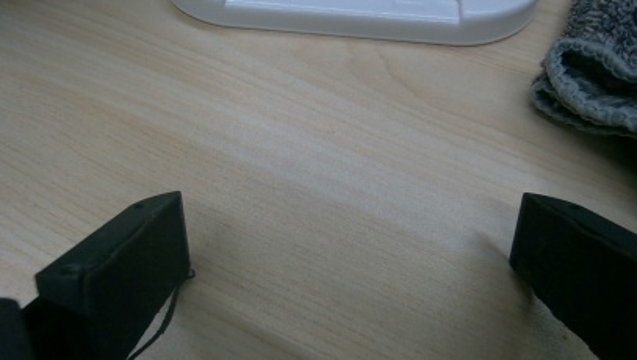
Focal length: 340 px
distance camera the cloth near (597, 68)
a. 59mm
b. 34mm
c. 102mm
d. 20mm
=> c.
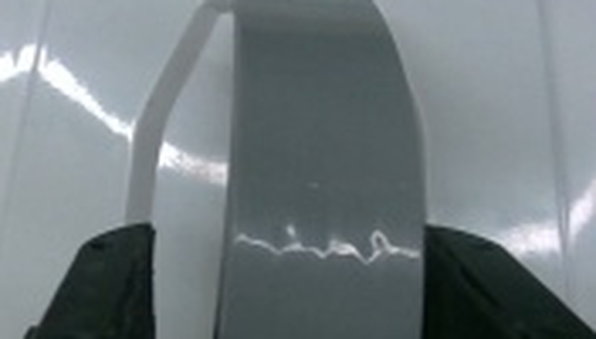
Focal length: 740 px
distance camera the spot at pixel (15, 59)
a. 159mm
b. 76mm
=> a.
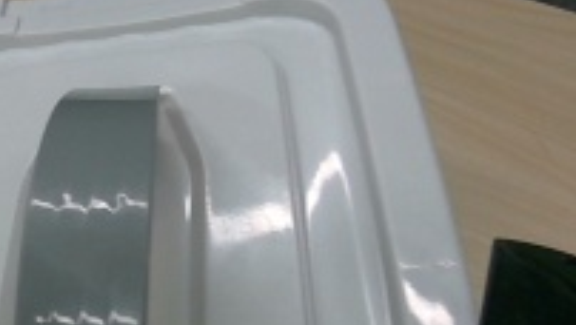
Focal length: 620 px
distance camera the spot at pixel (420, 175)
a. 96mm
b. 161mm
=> b.
